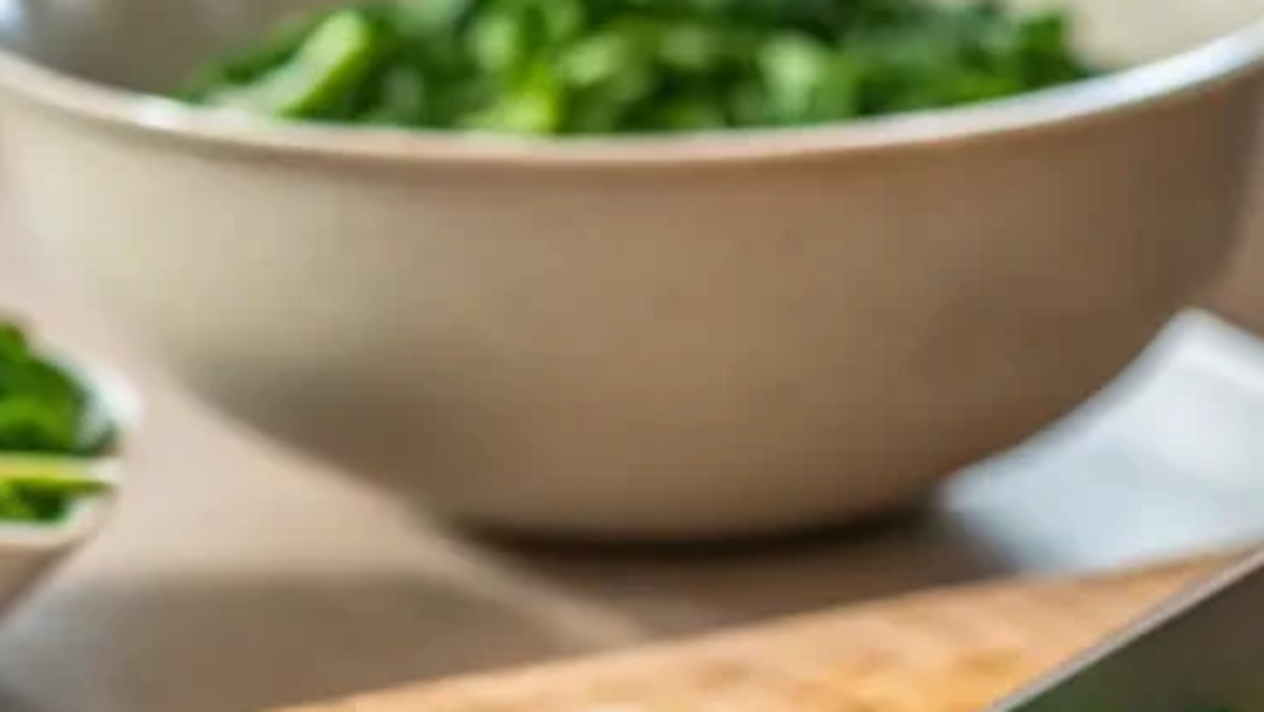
What is the distance between the camera and the white ceramic bowl @ (642, 239)? Report lengths in m. Answer: About 0.889 meters
